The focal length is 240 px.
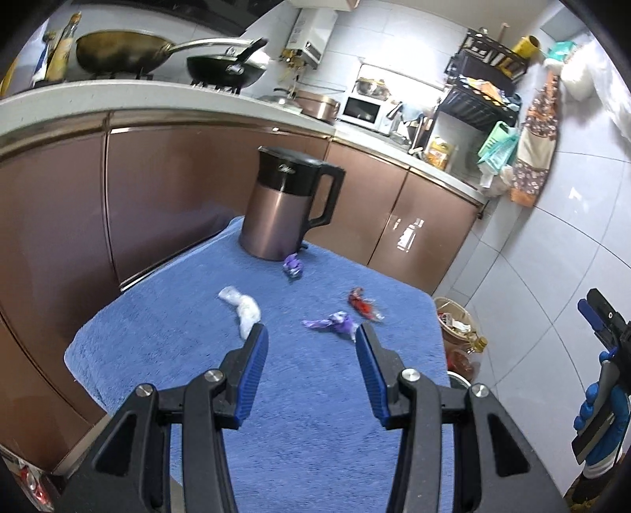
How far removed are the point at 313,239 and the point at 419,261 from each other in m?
0.654

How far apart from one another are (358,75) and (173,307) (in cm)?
193.8

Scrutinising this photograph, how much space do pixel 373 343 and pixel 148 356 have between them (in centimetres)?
31.0

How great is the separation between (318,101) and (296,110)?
0.239 m

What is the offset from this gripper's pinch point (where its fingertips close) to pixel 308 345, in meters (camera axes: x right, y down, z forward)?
(-0.005, 0.096, 0.248)

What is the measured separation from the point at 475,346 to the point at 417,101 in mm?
1689

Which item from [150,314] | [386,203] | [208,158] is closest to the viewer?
[150,314]

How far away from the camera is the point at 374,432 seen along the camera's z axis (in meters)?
0.268

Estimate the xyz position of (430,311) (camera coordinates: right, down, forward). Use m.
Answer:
(0.308, 0.119, 0.566)

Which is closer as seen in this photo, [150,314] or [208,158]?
[150,314]

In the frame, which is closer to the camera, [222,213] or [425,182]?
[222,213]

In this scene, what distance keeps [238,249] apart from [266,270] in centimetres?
9.4

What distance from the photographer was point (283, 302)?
0.451 meters

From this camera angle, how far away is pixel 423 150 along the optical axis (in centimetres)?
147.3

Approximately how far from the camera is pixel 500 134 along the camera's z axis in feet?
2.535

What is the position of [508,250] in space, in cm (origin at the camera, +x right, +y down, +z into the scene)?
(93.1, -7.3, 86.2)

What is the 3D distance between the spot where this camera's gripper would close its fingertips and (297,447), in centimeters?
21.0

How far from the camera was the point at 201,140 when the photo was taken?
0.422m

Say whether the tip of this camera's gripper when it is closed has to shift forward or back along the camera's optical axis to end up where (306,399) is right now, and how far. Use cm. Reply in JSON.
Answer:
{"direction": "forward", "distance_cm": 16.3}

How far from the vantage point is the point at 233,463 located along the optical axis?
7.53 inches

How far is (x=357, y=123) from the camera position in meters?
1.536

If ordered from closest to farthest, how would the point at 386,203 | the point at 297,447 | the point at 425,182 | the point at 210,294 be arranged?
the point at 297,447, the point at 210,294, the point at 425,182, the point at 386,203

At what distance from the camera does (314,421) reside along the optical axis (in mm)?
268

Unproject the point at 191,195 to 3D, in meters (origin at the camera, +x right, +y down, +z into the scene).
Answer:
(-0.271, -0.157, 0.478)

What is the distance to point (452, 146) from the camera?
1.348 metres

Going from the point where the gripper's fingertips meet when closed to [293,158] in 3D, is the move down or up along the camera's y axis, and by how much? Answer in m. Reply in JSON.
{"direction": "up", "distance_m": 0.252}

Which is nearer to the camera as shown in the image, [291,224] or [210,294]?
[210,294]
